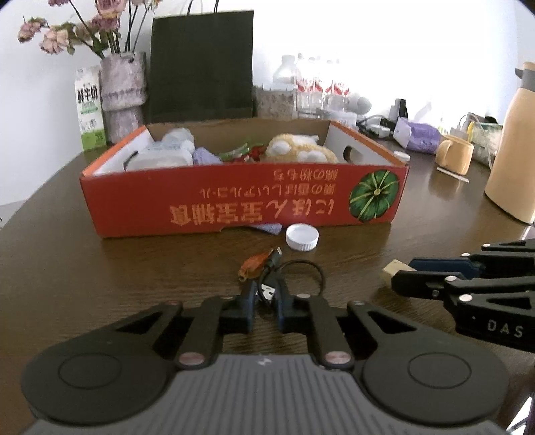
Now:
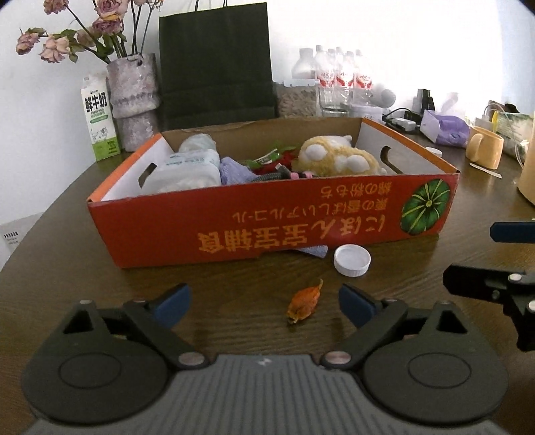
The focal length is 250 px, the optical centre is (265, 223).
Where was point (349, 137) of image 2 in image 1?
[316, 137]
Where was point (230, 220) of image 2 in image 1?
[197, 196]
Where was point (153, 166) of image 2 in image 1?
[136, 153]
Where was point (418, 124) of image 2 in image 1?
[392, 131]
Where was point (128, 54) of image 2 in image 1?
[121, 51]
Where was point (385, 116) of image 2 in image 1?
[359, 122]
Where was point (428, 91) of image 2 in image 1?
[404, 101]
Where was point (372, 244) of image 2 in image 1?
[323, 226]
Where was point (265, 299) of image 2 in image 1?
[223, 264]
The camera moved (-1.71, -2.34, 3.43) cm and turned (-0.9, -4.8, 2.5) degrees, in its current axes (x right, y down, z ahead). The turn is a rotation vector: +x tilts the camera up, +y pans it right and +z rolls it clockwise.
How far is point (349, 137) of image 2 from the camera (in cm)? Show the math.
In image 1: (316, 137)
Lens distortion: too large to triangulate
Depth ≈ 34.7 cm
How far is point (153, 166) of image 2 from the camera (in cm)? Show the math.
In image 1: (136, 153)
Lens distortion: too large to triangulate
Depth ≈ 29.2 cm
